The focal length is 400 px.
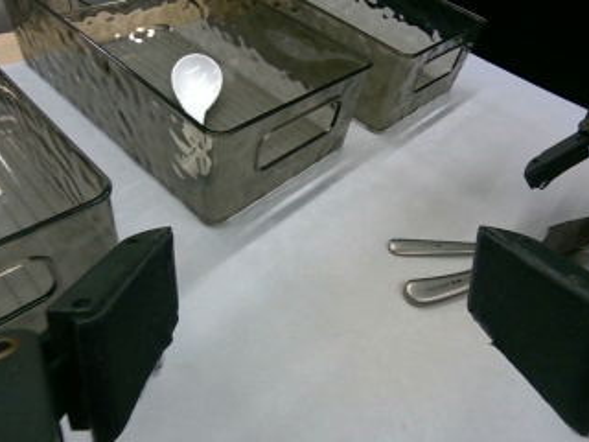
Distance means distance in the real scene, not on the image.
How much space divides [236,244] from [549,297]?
202 millimetres

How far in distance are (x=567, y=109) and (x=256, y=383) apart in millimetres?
487

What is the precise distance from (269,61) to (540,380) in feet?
1.108

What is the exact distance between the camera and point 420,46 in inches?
17.68

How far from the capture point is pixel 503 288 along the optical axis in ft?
0.285

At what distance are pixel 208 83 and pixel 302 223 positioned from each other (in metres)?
0.156

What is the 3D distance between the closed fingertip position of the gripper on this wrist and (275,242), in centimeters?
15.3

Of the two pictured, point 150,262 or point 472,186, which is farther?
point 472,186

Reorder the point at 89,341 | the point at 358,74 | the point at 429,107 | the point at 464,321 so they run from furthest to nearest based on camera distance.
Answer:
the point at 429,107 > the point at 358,74 > the point at 464,321 > the point at 89,341

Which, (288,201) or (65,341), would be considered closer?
(65,341)

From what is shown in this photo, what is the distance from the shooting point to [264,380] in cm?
20.4

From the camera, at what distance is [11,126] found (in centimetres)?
25.6

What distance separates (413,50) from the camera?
17.95 inches

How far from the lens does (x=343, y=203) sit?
0.300m

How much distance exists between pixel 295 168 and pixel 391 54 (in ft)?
0.401

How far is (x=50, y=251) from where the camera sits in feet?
0.537

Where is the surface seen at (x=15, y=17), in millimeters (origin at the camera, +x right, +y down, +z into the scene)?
(-221, -161, 313)

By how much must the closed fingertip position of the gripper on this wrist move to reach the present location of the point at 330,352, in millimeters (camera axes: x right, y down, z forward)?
(11, 65, 107)

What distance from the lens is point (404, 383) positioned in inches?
8.48

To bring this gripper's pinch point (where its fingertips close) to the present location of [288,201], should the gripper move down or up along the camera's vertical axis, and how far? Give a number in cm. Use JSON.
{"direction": "up", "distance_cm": 2.2}

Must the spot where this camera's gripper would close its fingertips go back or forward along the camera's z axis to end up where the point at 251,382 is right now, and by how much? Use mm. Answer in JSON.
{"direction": "forward", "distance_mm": 89}

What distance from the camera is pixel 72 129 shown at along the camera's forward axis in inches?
11.86

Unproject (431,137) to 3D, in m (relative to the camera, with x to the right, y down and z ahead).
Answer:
(0.131, -0.080, 0.381)

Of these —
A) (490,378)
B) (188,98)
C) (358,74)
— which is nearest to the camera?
(490,378)

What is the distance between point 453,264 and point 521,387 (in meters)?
0.086

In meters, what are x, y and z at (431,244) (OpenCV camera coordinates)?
(0.097, 0.016, 0.283)
